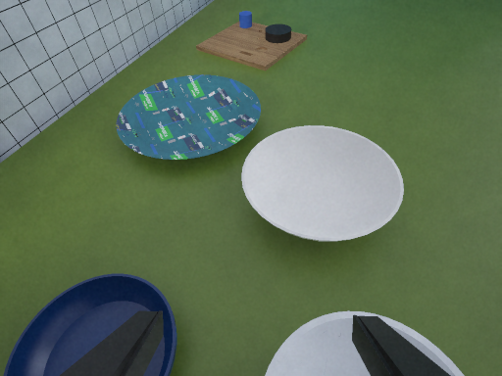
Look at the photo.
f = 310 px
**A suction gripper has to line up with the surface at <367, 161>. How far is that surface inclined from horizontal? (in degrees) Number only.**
51

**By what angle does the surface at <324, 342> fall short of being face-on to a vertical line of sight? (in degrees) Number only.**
54

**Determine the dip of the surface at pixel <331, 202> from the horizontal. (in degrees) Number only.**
0

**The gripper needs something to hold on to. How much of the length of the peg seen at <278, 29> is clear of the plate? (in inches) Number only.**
0.6

